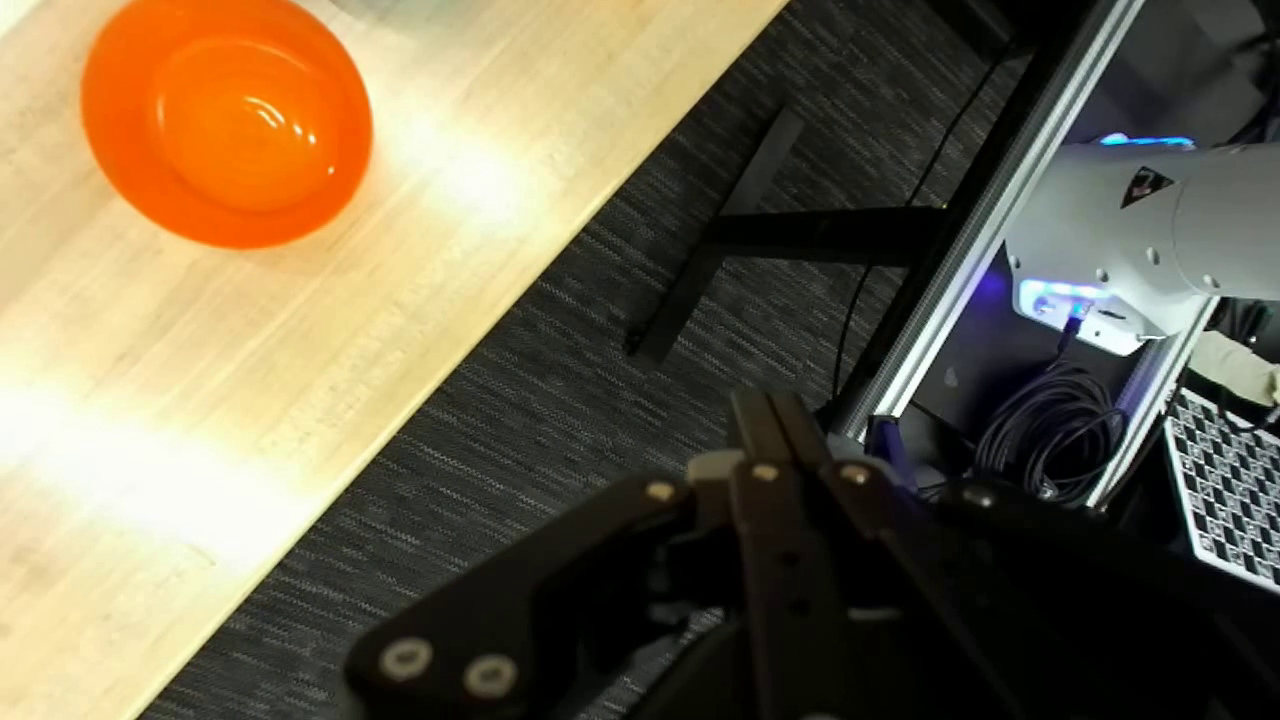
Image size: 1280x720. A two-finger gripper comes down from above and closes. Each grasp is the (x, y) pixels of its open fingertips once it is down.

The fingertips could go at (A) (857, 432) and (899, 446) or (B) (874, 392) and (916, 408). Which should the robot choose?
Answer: A

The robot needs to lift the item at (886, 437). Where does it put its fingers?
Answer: [[869, 404], [890, 462]]

